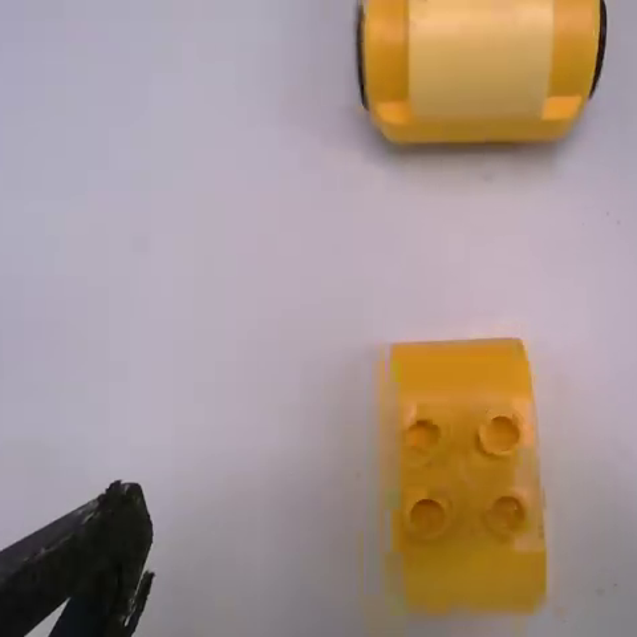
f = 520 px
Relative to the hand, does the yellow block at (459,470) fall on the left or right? right
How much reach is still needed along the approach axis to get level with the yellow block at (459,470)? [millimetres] about 13 millimetres
